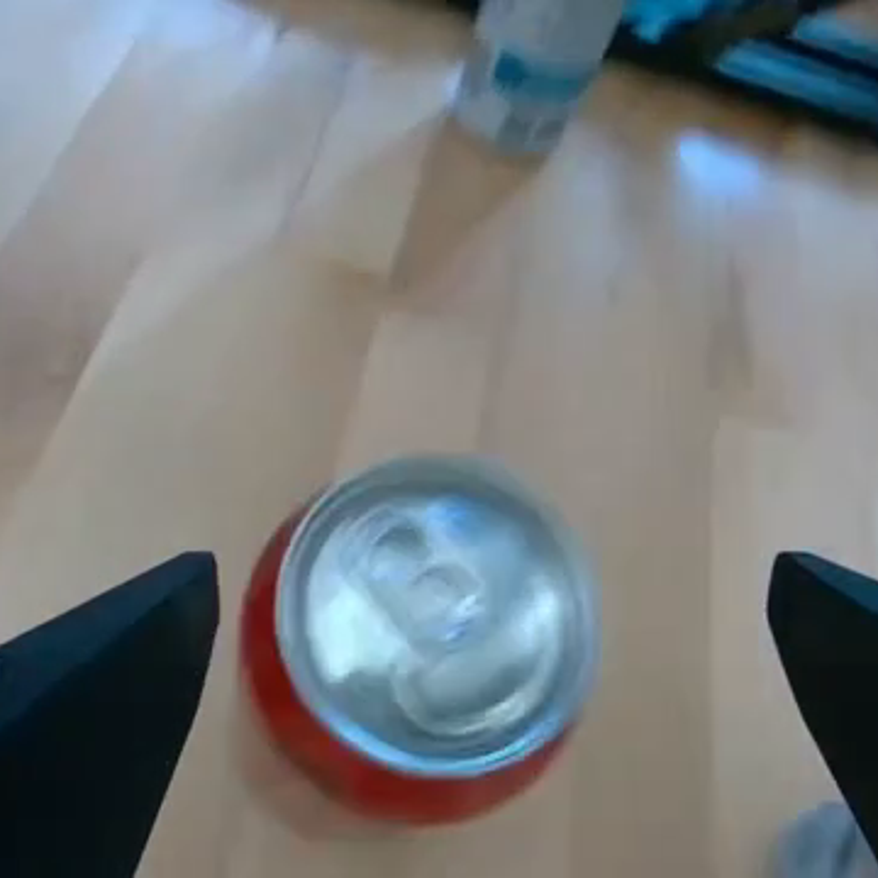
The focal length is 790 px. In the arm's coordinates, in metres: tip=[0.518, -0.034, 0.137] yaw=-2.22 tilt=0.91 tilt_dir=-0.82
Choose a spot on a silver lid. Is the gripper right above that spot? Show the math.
Silver lid: pixel (437, 630)
Going straight down, the gripper lands at: (434, 650)
Gap right in the picture: about 0.000 m
Gap up in the picture: about 0.003 m
Picture right, in the arm's axes = (cos(yaw), sin(yaw)) = (cos(-2.22), sin(-2.22)) = (-0.605, -0.797)
Picture up, in the arm's axes = (-sin(yaw), cos(yaw)) = (0.797, -0.605)
Move = gap right * picture right + gap up * picture up = 0.000 * (-0.605, -0.797) + 0.003 * (0.797, -0.605) = (0.002, -0.002) m
Goal = tip + move = (0.518, -0.034) + (0.002, -0.002) = (0.520, -0.036) m
Distance to move = sqrt(0.002^2 + (-0.002)^2) = 0.003 m
Lined up (within 0.02 m)? 0.003 < 0.02, so yes
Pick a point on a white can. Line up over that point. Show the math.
White can: pixel (545, 37)
Going straight down, the gripper lands at: (434, 650)
Gap right in the picture: about 0.061 m
Gap up in the picture: about 0.271 m
Picture right, in the arm's axes = (cos(yaw), sin(yaw)) = (cos(-2.22), sin(-2.22)) = (-0.605, -0.797)
Picture up, in the arm's axes = (-sin(yaw), cos(yaw)) = (0.797, -0.605)
Move = gap right * picture right + gap up * picture up = 0.061 * (-0.605, -0.797) + 0.271 * (0.797, -0.605) = (0.179, -0.213) m
Goal = tip + move = (0.518, -0.034) + (0.179, -0.213) = (0.697, -0.247) m
Distance to move = sqrt(0.179^2 + (-0.213)^2) = 0.278 m
Lined up to begin with (within 0.02 m)? 0.278 >= 0.02, so no
